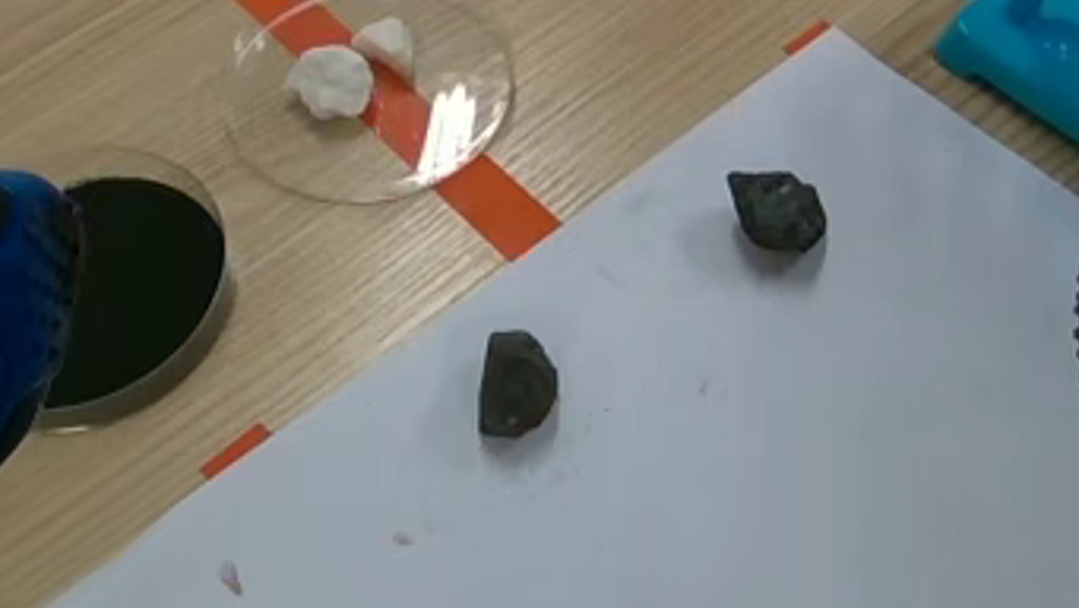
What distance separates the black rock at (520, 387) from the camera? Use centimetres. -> 31.8
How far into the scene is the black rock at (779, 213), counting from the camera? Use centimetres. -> 34.0
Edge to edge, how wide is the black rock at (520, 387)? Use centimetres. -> 2.0
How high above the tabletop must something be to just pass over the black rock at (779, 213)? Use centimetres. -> 1.9
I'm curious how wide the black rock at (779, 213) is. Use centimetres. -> 2.3
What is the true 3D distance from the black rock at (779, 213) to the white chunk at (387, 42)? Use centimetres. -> 13.3
